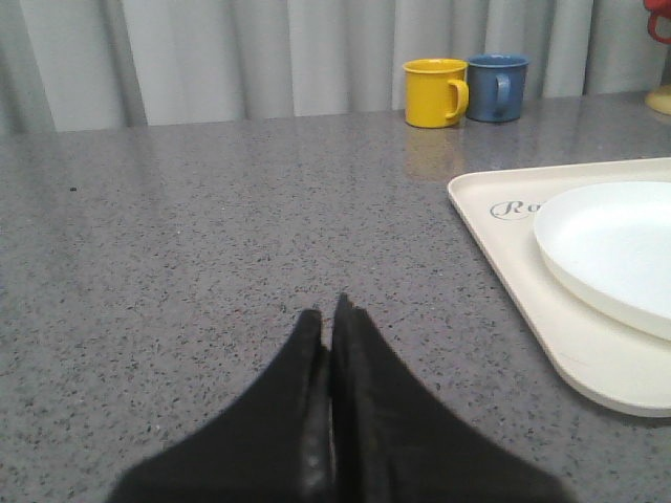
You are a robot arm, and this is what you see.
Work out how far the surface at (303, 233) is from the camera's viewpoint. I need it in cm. ~39.6 cm.
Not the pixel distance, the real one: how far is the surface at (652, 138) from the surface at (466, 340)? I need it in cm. ~40.5 cm.
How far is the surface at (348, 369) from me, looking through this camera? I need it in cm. ~9.4 cm.
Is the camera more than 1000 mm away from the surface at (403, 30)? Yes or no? No.
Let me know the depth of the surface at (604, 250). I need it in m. ~0.341 m.
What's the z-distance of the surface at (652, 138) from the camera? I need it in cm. ~54.3 cm.
